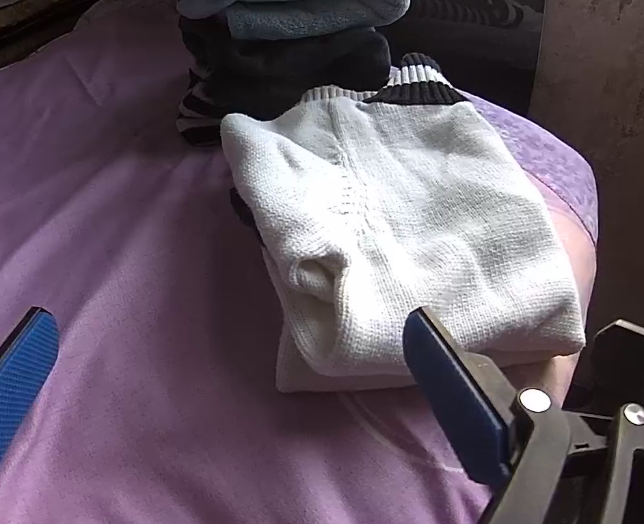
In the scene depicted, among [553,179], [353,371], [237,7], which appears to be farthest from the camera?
[553,179]

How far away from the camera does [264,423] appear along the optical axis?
7.78 inches

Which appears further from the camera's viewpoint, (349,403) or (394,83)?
(394,83)

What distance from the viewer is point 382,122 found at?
276 millimetres

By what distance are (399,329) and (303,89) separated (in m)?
0.22

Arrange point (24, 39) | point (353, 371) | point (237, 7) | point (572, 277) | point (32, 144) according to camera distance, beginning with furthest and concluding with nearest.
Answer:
point (24, 39)
point (32, 144)
point (237, 7)
point (572, 277)
point (353, 371)

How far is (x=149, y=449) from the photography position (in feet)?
0.61

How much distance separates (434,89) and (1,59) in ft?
2.45

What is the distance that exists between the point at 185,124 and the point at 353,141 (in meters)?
0.17

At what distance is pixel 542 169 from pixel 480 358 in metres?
0.30

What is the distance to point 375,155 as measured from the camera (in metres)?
0.26

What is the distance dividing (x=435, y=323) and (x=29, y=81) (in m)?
0.58

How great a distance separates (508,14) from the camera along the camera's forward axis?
529 mm

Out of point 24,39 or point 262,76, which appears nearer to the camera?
point 262,76

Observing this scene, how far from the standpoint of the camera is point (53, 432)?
18.3 centimetres

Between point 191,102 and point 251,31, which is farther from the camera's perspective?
point 191,102

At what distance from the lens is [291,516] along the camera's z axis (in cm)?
16.4

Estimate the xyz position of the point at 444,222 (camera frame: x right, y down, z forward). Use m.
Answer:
(0.065, -0.019, 0.215)

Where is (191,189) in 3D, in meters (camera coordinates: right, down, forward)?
(-0.102, -0.056, 0.315)

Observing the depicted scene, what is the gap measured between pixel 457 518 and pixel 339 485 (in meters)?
0.06

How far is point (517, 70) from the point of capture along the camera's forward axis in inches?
22.81

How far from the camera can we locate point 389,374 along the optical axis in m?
0.18

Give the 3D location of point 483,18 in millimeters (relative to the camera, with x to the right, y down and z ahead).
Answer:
(278, -363, 553)
